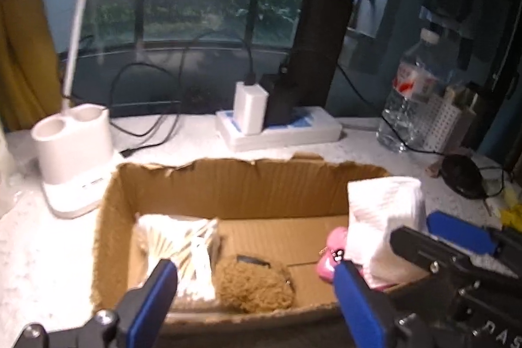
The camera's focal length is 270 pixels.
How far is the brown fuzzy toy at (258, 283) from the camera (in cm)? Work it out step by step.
True span ≈ 5.0 cm
Opposite edges: (213, 283), (291, 283)
Span in pixels = 291 - 213 = 78 px
Distance from the camera = focal length * true span / span in pixels = 270 * 5.0 / 78 = 17.3 cm
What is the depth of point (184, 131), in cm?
37.2
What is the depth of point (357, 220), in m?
0.191
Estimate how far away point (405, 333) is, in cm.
6.6
